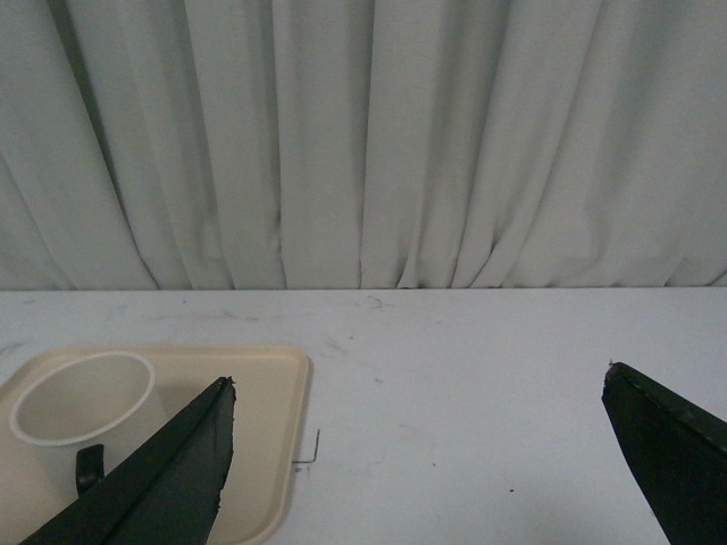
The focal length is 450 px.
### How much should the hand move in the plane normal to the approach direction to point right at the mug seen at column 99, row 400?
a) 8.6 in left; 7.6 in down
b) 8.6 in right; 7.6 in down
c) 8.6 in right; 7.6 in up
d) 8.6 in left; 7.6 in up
a

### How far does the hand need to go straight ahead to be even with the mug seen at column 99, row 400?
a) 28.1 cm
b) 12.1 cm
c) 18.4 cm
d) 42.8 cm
c

